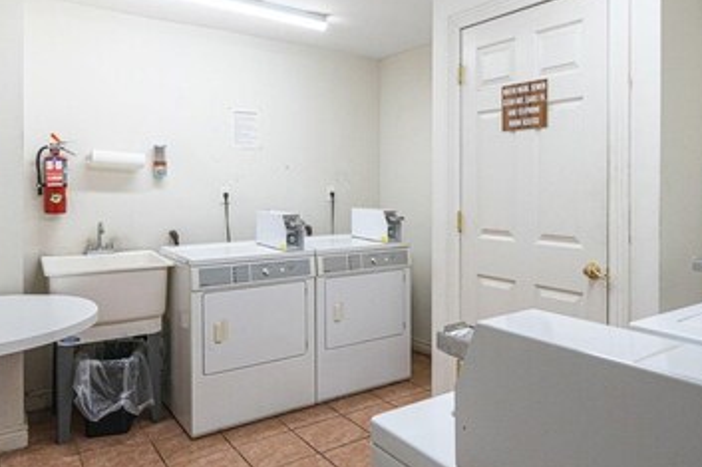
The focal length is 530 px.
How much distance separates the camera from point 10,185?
3036mm

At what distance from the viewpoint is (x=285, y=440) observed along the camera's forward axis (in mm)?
3115

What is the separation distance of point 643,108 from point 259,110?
2.99m

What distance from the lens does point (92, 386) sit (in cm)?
321

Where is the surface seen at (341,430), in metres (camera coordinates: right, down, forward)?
(-0.03, 1.10, 3.18)

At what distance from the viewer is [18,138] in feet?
9.89

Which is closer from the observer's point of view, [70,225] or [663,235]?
[663,235]

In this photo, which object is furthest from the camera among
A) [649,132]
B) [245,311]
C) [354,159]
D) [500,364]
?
[354,159]

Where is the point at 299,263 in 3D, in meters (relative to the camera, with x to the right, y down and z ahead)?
(-0.30, 0.17, 3.39)

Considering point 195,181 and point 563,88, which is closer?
point 563,88

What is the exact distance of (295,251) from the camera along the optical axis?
343cm

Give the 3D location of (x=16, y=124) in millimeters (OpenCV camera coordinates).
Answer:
(-1758, -606, 3008)

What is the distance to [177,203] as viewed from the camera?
13.1 feet

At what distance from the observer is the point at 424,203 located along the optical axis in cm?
440

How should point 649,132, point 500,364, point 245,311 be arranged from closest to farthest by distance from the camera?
point 500,364 < point 649,132 < point 245,311

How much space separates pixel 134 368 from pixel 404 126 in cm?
272

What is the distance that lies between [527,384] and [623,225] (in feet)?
5.41

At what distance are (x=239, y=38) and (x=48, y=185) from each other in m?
1.68

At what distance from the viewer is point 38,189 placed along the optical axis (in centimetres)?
352

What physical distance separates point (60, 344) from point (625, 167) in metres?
2.96

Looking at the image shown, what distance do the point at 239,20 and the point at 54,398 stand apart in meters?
2.66

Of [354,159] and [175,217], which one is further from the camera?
[354,159]

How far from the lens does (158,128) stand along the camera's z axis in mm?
3865
